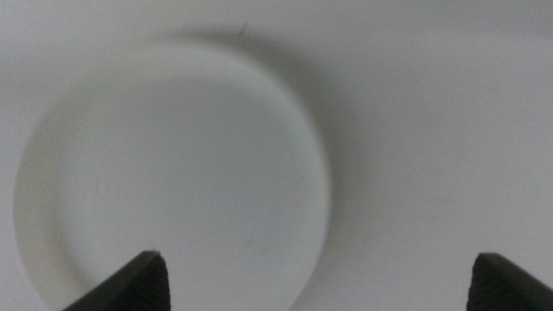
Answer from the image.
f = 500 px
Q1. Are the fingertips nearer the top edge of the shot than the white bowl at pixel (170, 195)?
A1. No.

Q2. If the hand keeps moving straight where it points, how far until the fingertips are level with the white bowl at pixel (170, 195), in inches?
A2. Close to 6.7 inches.

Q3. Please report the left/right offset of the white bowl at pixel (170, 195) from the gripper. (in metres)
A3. That's 0.080 metres to the left.

